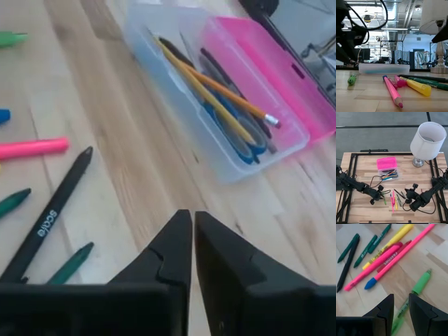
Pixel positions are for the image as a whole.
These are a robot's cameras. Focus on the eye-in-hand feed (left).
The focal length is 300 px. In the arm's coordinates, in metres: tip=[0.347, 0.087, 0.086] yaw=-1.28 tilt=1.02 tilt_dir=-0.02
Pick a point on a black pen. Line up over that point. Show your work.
Black pen: at (47, 229)
Going straight down, the gripper lands at: (102, 284)
Offset right in the image ≈ -0.040 m
Offset up in the image ≈ 0.026 m
Image right, in the arm's axes = (cos(yaw), sin(yaw)) = (cos(-1.28), sin(-1.28)) = (0.287, -0.958)
Image up, in the arm's axes = (-sin(yaw), cos(yaw)) = (0.958, 0.287)
Move = offset right × image right + offset up × image up = -0.040 × (0.287, -0.958) + 0.026 × (0.958, 0.287) = (0.013, 0.046) m
Target = tip + move = (0.347, 0.087) + (0.013, 0.046) = (0.360, 0.133) m
Distance to move = √(0.013² + 0.046²) = 0.048 m
Lined up before the move (within 0.02 m)? 0.048 ≥ 0.02, so no
